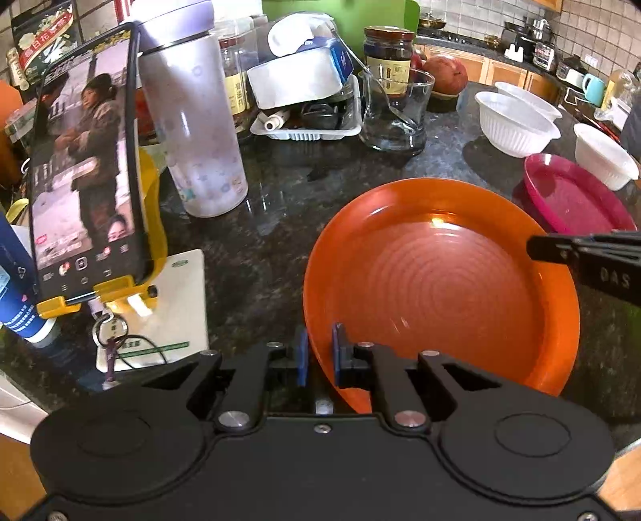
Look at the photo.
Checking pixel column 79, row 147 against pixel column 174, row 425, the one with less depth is pixel column 174, row 425.
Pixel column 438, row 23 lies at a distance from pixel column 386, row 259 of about 277.3 cm.
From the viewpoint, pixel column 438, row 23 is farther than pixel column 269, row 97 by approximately 151.1 cm.
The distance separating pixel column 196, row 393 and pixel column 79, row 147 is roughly 14.1 cm.
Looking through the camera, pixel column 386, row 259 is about 20.1 cm away.
